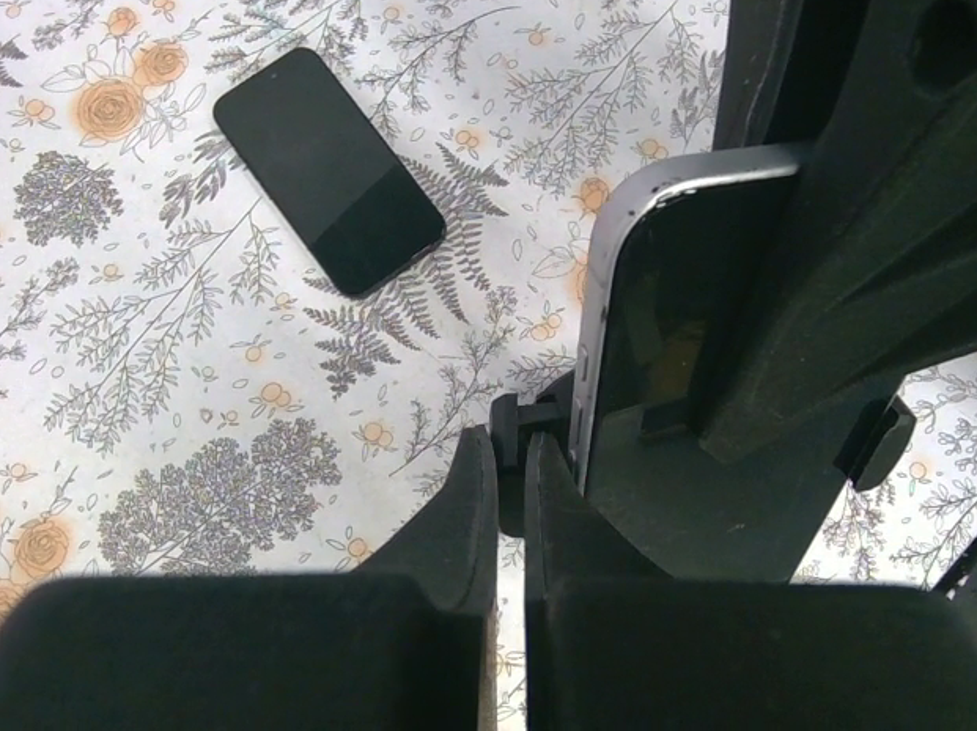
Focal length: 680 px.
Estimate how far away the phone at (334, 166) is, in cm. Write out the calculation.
True span ≈ 7.1 cm
Edge pixels: (278, 208), (378, 134)
Span in the image = √((378 - 278)² + (208 - 134)²) = 124 px
Distance = focal length × true span / span in the image = 680 × 7.1 / 124 = 38.9 cm
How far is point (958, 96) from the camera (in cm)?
6.9
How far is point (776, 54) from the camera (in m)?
0.09
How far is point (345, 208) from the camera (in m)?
0.38
